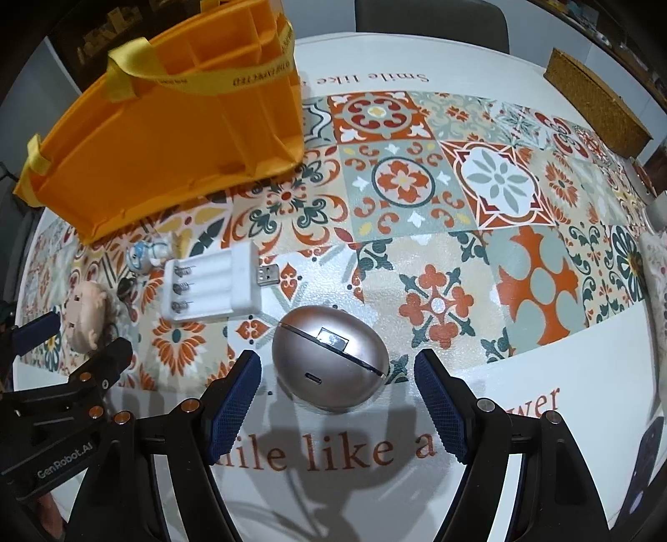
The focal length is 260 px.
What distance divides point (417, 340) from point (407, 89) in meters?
0.285

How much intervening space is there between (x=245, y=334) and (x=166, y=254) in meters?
0.095

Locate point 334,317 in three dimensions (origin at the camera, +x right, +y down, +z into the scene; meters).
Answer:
(-0.001, 0.013, 0.112)

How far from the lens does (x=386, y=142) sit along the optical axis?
201mm

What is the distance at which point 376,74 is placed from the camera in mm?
250

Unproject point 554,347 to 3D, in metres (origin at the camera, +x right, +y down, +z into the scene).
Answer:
(0.159, 0.044, 0.135)

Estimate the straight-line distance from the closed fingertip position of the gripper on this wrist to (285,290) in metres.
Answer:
0.061

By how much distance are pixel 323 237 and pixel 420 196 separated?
3.15 inches

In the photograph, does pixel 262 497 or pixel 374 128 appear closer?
pixel 262 497

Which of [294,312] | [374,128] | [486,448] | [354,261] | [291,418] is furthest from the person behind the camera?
[374,128]

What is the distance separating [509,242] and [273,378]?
19.3 centimetres

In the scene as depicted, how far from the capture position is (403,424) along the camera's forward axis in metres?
0.133

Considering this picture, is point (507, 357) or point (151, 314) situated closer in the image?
point (507, 357)

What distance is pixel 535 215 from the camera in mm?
167

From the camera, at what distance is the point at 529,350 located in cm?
13.7

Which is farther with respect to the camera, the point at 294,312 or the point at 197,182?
the point at 197,182

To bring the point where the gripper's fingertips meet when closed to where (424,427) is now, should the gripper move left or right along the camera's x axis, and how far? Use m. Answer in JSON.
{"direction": "right", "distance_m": 0.051}

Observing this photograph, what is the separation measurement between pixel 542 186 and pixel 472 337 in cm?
17.5

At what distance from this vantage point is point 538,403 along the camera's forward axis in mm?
124

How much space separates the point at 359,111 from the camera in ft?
0.723

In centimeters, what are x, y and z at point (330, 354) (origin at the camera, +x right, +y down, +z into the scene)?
(-0.3, 2.9, 10.7)

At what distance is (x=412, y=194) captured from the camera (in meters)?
0.181

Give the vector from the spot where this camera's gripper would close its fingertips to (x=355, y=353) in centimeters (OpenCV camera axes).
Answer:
(0.6, -0.8, -2.3)

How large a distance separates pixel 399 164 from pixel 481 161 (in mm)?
82

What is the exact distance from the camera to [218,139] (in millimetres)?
149

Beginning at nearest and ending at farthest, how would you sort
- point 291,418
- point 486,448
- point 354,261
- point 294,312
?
1. point 486,448
2. point 294,312
3. point 291,418
4. point 354,261

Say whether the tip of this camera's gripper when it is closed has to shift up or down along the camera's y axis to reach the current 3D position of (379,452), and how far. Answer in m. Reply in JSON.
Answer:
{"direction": "down", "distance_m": 0.062}
